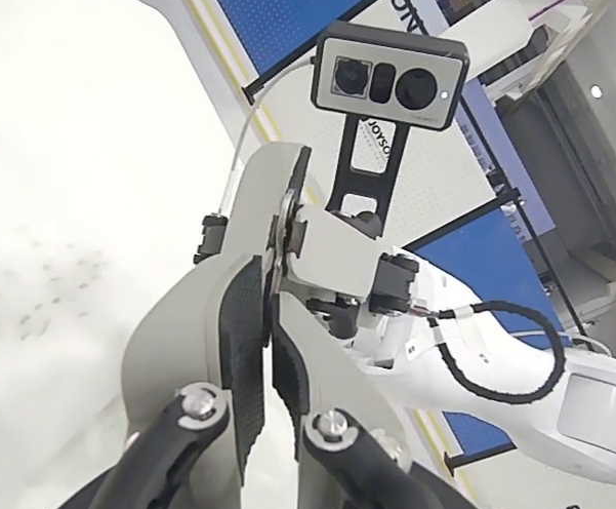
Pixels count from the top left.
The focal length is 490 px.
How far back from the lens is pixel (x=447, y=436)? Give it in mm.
Depth: 3461 mm.
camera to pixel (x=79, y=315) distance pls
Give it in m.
0.33 m, roughly.
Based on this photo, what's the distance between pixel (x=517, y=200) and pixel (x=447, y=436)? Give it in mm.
1697 mm or so.
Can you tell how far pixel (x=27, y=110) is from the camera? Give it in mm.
It's roughly 375 mm from the lens.
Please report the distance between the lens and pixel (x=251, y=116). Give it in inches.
It's roughly 129 in from the lens.
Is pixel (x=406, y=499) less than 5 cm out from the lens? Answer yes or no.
no
